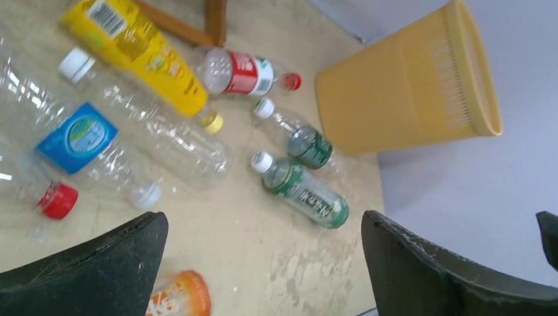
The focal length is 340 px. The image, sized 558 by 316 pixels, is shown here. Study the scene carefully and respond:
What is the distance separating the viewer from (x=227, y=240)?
47.9 centimetres

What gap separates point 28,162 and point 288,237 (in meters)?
0.395

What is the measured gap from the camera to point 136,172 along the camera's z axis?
34.8 cm

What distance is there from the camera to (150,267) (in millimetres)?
128

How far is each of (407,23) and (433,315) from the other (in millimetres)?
1026

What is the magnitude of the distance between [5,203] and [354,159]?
66.9 cm

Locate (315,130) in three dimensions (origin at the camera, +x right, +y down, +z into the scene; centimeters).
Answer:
(6.3, -4.7, 59.5)

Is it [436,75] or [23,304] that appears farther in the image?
[436,75]

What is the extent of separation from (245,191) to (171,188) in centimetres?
12.7

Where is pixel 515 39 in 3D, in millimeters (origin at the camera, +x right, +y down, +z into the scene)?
(554, -277, 787)

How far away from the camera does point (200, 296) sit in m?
0.354

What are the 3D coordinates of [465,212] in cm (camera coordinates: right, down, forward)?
(45.1, 13.2, 81.1)

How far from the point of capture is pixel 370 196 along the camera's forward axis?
33.24 inches

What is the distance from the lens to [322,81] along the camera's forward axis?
0.739 metres

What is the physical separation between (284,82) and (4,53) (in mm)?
415

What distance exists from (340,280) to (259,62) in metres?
0.445

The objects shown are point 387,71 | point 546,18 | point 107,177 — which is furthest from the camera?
point 546,18

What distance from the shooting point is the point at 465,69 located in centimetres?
53.0

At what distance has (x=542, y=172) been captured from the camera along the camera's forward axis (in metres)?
0.720

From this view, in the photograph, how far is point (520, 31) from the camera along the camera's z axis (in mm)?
783

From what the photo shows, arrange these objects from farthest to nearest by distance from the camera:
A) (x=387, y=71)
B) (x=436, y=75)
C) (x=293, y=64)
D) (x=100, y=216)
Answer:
1. (x=293, y=64)
2. (x=387, y=71)
3. (x=436, y=75)
4. (x=100, y=216)

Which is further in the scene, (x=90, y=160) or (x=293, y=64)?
(x=293, y=64)

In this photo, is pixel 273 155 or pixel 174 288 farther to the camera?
pixel 273 155
